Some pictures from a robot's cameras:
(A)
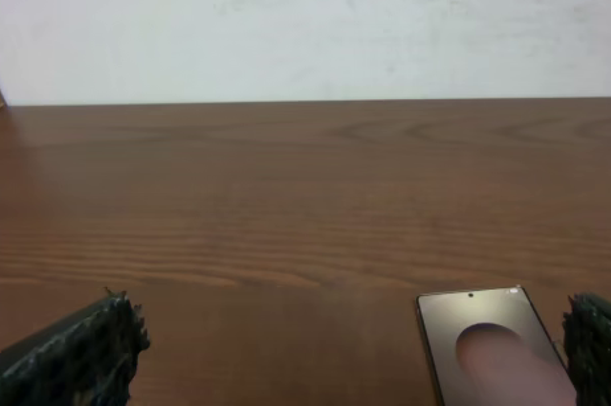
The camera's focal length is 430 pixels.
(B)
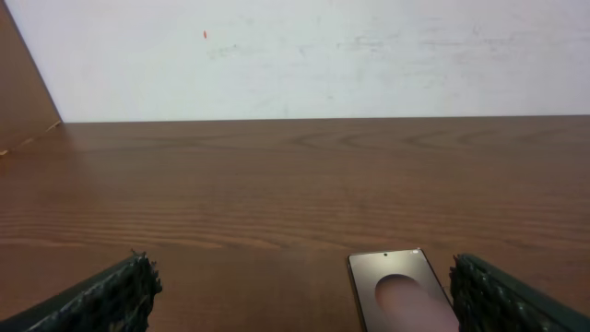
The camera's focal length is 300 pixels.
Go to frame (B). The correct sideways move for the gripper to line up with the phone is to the right.
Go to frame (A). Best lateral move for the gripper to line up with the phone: right.
